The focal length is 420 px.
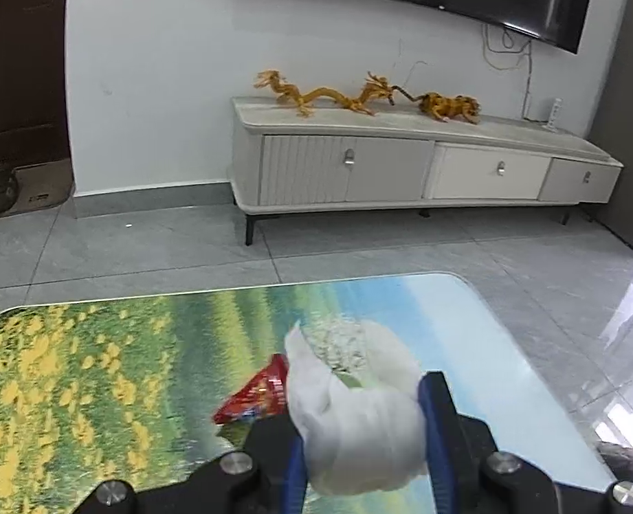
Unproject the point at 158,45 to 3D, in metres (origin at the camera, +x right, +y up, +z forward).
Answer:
(-0.534, 0.685, 1.190)

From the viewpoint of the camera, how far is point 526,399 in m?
0.361

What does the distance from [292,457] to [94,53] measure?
146.7 centimetres

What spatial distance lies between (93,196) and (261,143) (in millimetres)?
712

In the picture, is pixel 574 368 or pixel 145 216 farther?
pixel 145 216

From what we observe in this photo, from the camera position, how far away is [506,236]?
1.643 m

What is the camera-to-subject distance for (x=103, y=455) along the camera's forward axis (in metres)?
0.278

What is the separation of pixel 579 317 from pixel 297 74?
1.300 m

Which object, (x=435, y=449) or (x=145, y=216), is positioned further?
(x=145, y=216)

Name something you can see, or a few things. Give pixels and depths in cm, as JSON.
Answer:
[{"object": "low table", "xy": [34, 429], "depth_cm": 28.2}]

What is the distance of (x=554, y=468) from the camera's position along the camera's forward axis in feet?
0.968

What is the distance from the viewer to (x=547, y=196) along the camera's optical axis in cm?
166.6

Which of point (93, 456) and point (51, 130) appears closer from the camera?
point (93, 456)

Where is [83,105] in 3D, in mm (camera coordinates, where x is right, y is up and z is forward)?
(-810, 515, 1222)

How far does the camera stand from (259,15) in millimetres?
1221

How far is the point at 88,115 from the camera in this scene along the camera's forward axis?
124.7cm

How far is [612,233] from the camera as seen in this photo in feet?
6.131

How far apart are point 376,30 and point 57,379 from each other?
4.742ft
